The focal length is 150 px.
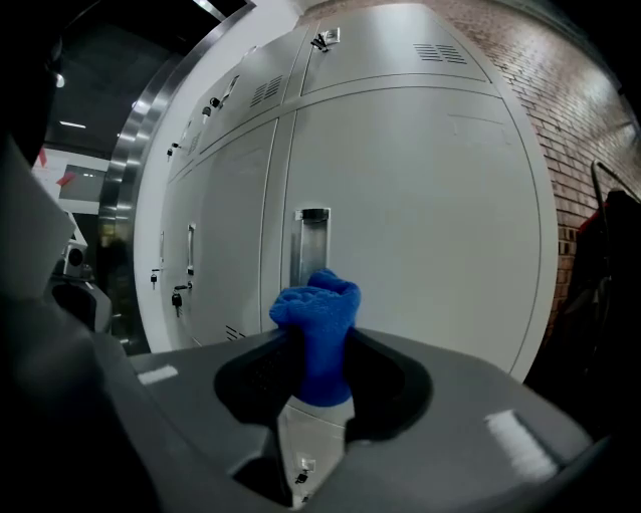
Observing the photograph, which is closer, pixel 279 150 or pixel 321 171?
pixel 321 171

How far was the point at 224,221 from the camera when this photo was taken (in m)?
0.21

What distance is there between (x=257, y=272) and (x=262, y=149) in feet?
0.55

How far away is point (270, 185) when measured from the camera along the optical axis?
166 millimetres

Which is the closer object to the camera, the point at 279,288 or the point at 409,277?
the point at 409,277

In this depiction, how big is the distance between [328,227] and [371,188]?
0.171 ft

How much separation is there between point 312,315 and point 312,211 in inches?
3.81

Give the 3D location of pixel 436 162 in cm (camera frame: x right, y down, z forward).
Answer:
(9.8, -8.0, 9.6)

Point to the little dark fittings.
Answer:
(176, 296)

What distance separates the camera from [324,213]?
13.9 centimetres

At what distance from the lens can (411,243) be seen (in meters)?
0.11

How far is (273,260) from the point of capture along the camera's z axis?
0.17 m

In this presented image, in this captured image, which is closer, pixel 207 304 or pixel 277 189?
pixel 277 189

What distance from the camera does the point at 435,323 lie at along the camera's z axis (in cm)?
10.1

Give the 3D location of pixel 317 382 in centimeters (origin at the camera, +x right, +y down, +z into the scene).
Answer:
(-0.2, 8.7, 8.7)

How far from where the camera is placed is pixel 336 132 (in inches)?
5.19

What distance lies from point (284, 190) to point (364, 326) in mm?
161

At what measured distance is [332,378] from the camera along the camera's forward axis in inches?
3.47
